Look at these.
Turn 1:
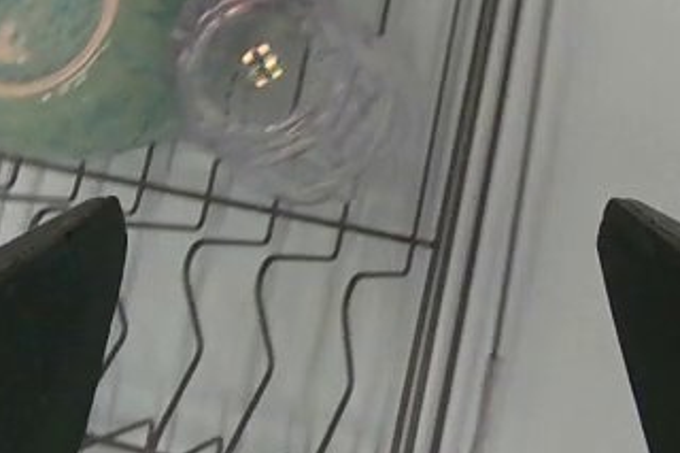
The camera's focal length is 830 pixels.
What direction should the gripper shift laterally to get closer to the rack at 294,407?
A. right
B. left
B

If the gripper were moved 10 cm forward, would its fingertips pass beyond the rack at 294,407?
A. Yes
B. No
A

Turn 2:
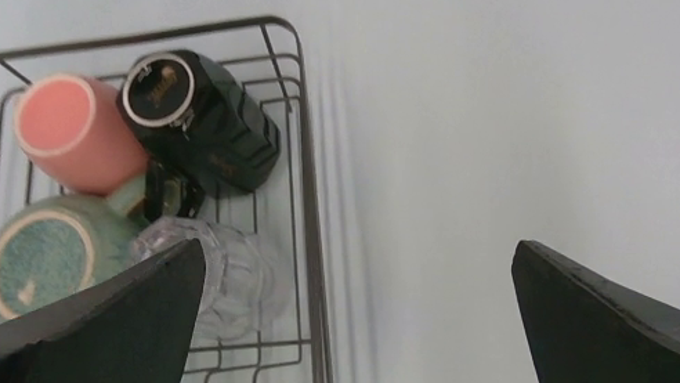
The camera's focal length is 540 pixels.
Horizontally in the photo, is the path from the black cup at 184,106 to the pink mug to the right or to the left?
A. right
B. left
B

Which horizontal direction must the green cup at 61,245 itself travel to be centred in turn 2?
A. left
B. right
B

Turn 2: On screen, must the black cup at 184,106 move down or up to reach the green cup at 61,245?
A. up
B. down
B

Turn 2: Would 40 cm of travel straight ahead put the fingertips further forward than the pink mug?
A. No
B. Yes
B

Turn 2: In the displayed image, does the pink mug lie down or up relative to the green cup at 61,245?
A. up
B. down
A

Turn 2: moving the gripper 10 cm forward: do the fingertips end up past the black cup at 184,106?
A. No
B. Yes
A

